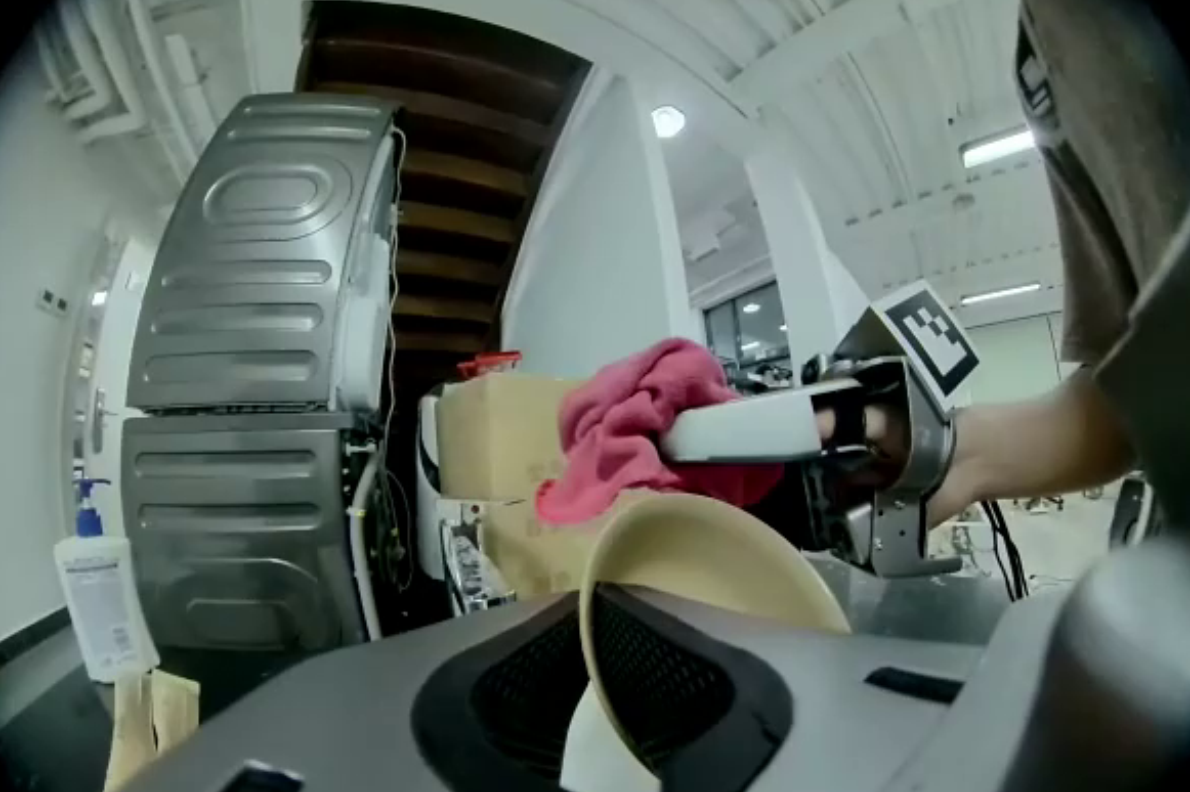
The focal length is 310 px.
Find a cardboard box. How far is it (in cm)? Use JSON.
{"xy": [498, 424], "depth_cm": 38.1}
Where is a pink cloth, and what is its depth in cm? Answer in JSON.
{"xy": [617, 416], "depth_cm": 14.5}
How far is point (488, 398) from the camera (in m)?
0.38
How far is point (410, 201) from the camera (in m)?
1.22
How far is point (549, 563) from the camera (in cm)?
41.5
